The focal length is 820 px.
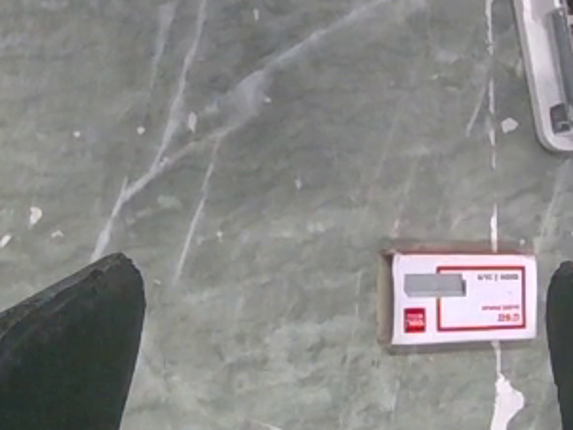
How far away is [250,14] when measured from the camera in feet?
1.100

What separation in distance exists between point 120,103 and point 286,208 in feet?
0.250

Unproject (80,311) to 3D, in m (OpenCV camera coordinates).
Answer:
(-0.029, 0.014, 0.122)

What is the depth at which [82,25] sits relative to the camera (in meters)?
0.316

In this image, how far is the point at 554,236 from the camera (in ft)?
1.226

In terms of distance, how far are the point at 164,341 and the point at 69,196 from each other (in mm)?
64

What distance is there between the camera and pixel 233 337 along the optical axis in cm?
32.7

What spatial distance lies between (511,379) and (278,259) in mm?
121

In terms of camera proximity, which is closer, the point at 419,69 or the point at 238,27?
the point at 238,27

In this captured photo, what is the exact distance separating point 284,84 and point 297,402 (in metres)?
0.128

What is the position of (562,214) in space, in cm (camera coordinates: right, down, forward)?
(13.0, 0.0, 37.6)

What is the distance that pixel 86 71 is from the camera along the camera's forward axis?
31.6 cm

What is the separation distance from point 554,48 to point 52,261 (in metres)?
0.232

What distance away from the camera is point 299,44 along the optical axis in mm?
341

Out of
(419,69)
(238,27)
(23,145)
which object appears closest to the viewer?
(23,145)

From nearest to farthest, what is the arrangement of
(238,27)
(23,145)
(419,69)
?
(23,145)
(238,27)
(419,69)

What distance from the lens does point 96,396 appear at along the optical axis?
12.9 centimetres

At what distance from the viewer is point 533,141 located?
14.68 inches

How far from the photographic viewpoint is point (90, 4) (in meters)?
0.317

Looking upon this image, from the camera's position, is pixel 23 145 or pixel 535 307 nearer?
pixel 23 145

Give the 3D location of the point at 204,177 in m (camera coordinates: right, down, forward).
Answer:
(-0.031, -0.015, 0.327)
